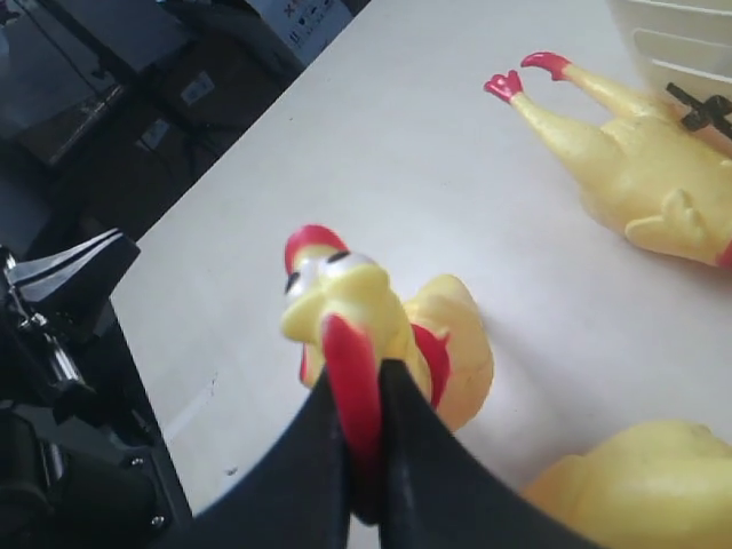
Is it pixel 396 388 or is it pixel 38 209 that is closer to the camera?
pixel 396 388

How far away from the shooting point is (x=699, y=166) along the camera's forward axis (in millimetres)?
332

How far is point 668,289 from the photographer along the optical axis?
1.202 ft

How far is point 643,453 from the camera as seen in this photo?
256 millimetres

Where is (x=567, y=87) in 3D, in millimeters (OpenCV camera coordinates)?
(190, -152, 528)

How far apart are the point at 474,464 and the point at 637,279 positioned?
34.8 centimetres

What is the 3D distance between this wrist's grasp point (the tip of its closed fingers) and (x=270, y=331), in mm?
457

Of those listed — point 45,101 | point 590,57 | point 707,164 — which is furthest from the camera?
point 45,101

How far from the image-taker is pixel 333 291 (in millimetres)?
113

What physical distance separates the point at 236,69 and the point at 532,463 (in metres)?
1.654

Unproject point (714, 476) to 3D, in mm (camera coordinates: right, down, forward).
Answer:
(141, 91, 229)

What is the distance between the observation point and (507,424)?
376mm

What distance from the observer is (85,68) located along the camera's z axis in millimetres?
1483

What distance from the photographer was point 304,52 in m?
1.565

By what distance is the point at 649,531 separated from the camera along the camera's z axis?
23.3cm

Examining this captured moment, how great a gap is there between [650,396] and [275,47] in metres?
1.480

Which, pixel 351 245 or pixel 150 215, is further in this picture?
pixel 150 215

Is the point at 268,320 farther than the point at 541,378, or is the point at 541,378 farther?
the point at 268,320

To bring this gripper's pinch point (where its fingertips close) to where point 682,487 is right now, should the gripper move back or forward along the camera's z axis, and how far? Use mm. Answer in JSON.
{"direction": "forward", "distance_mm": 111}

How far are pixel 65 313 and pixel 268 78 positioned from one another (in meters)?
1.562

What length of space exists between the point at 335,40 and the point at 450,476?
2.866 ft

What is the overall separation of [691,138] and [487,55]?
12.45 inches

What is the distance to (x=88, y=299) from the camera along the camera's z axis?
15.09 inches

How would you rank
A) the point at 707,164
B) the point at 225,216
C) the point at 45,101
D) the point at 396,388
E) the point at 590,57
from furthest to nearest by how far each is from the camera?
the point at 45,101
the point at 225,216
the point at 590,57
the point at 707,164
the point at 396,388

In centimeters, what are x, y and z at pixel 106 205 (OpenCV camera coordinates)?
(-77.1, -13.6, 170.1)

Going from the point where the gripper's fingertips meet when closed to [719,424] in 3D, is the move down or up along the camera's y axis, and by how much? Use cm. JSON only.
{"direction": "down", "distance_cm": 6.3}

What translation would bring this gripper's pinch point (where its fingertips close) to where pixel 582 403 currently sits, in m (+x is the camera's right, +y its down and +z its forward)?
(0.138, 0.064, 0.236)
